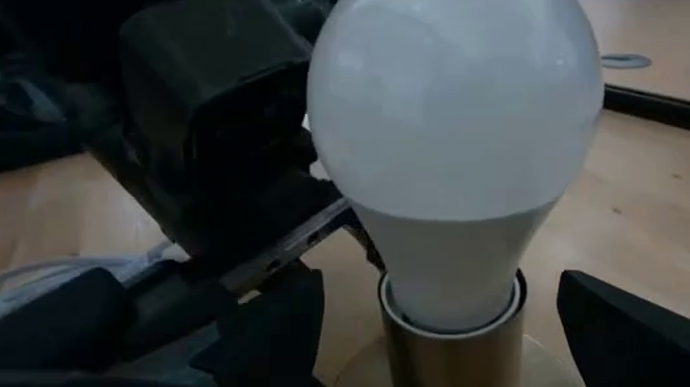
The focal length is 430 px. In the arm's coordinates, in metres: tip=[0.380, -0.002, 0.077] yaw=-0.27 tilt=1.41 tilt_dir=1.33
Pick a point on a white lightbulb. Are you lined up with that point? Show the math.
White lightbulb: at (455, 148)
Spot straight below the gripper: below the image
Offset right in the image: about 0.004 m
Offset up in the image: about -0.020 m (measured parallel to the ground, though from here the point appears above the landing spot)
Image right, in the arm's axes = (cos(yaw), sin(yaw)) = (cos(-0.27), sin(-0.27)) = (0.964, -0.267)
Image up, in the arm's axes = (-sin(yaw), cos(yaw)) = (0.267, 0.964)
Move = offset right * image right + offset up * image up = 0.004 * (0.964, -0.267) + (-0.020) * (0.267, 0.964) = (-0.001, -0.020) m
New position = tip + move = (0.380, -0.002) + (-0.001, -0.020) = (0.379, -0.022) m
Length of the move = sqrt((-0.001)^2 + (-0.020)^2) = 0.02002 m
Lined up (within 0.02 m)? 0.02002 >= 0.02, so no
